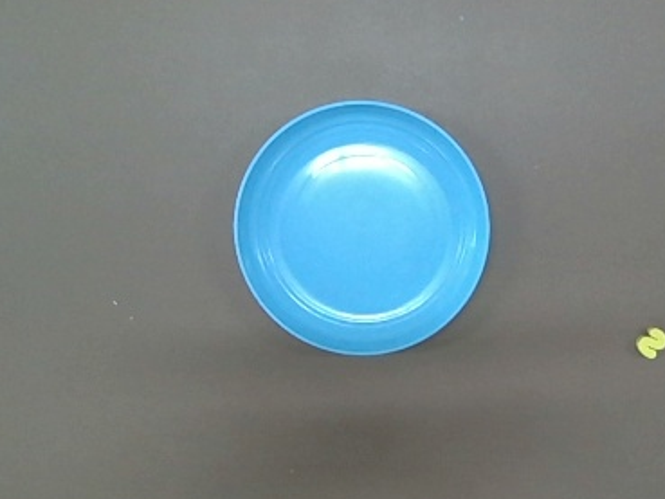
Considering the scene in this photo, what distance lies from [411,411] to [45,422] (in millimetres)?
305

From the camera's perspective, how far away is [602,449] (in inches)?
22.14

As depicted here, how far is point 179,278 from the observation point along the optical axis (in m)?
0.58

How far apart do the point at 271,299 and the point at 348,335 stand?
0.07 m

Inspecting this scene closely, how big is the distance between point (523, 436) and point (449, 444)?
62 mm

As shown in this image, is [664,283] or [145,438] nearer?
[664,283]

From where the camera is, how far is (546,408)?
0.56m

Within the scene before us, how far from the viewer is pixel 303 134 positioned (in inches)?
21.63

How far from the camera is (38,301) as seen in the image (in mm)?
595

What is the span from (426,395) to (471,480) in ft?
0.27

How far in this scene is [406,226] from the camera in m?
0.56

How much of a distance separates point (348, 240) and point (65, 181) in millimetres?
231

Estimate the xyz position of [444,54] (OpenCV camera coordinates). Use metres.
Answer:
(0.088, -0.152, 0.546)

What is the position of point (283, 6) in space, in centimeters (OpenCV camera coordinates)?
(-3.6, -18.8, 55.4)

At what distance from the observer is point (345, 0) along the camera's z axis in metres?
0.55

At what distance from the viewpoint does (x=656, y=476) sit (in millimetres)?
560

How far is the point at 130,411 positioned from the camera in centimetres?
59.6

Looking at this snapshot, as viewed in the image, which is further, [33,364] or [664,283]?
[33,364]

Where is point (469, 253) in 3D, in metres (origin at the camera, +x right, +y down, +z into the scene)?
(0.108, 0.003, 0.543)

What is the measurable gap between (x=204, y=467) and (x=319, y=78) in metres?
0.33

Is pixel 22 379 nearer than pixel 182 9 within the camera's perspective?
No
